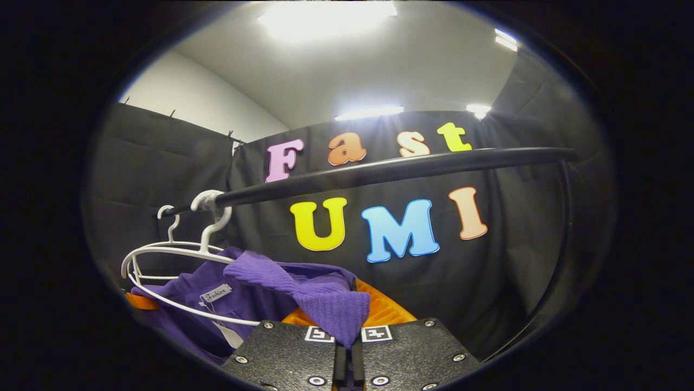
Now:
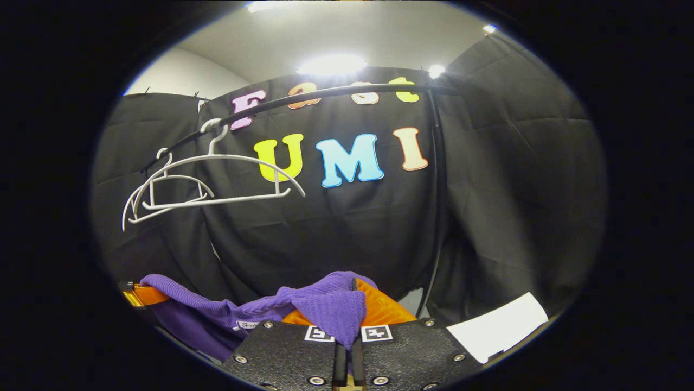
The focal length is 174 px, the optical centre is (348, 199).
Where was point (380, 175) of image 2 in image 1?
[435, 248]
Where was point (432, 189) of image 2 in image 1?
[490, 256]
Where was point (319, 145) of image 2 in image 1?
[365, 214]
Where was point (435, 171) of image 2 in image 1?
[493, 235]
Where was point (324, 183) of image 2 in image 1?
[370, 258]
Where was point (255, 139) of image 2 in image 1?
[292, 200]
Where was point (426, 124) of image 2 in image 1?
[483, 180]
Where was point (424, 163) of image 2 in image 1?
[483, 229]
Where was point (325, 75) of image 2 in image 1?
[368, 124]
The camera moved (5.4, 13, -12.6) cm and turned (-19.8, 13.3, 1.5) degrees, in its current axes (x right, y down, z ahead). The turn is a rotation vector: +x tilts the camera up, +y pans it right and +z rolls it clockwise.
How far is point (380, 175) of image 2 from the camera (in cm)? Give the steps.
Match in image 1: (435, 248)
Lens distortion: too large to triangulate
Estimated depth ~ 97.9 cm
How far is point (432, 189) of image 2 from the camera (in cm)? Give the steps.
Match in image 1: (490, 256)
Lens distortion: too large to triangulate
Estimated depth ~ 101.7 cm
